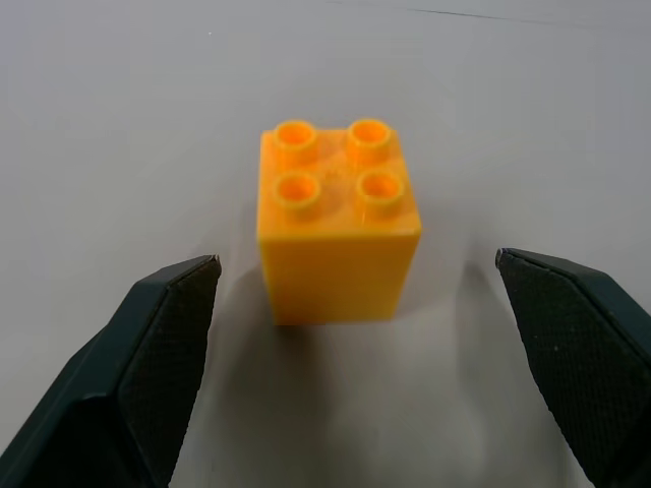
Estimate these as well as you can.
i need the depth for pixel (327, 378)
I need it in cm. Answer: 9.7 centimetres
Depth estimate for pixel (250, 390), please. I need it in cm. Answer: 9.4 centimetres
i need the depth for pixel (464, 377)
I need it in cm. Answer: 9.8 centimetres
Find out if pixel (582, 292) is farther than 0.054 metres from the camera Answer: yes
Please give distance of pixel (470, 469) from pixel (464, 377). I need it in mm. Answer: 20 millimetres
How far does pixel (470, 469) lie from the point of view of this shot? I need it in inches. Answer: 3.4 inches
